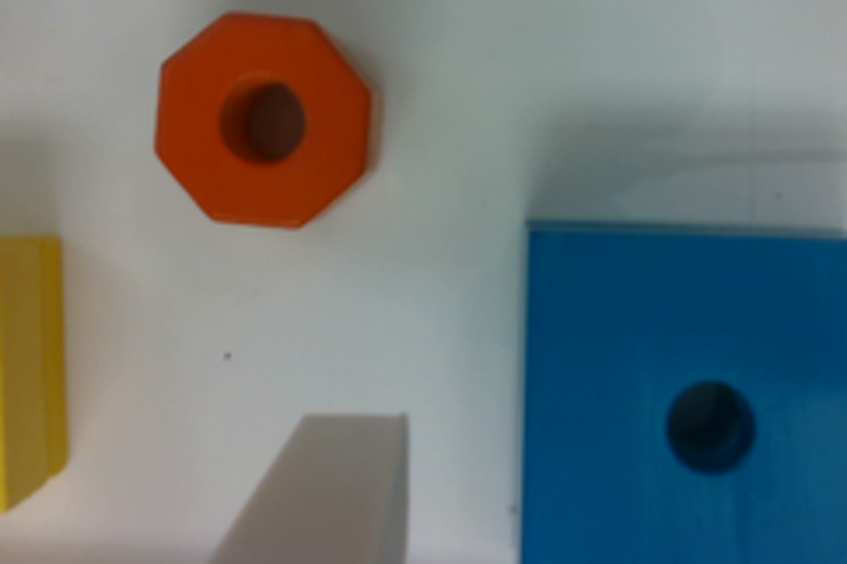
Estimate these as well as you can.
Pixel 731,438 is 2 centimeters above the table.
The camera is 23 centimeters above the table.
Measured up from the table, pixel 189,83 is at 3 centimeters.
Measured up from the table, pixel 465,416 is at 0 centimeters.
